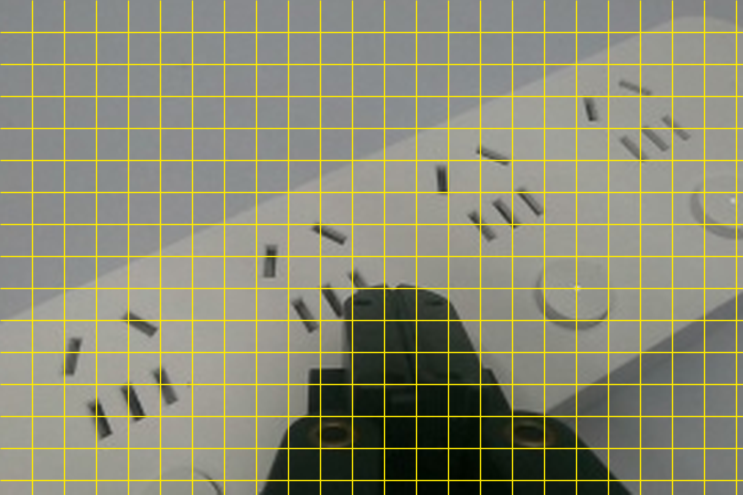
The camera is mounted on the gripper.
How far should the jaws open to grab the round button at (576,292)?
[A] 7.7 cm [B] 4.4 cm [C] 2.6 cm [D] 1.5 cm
D

